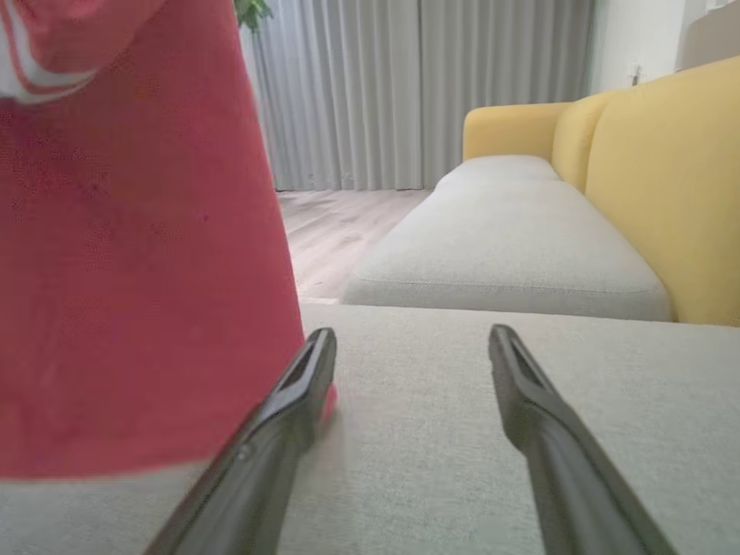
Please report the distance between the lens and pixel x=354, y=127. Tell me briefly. From where the picture was taken, pixel x=354, y=127 is about 3922 mm away.
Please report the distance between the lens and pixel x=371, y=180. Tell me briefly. From where the picture was taken, pixel x=371, y=180 is about 4064 mm away.
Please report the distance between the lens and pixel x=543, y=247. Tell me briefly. From where the picture was taken, pixel x=543, y=247 is about 678 mm away.
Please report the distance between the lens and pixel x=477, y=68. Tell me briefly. From where the picture was taken, pixel x=477, y=68 is about 3406 mm away.
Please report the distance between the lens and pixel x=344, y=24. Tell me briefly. From where the picture was taken, pixel x=344, y=24 is about 3611 mm away.
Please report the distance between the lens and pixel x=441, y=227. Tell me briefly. From where the picture was taken, pixel x=441, y=227 is about 853 mm away.
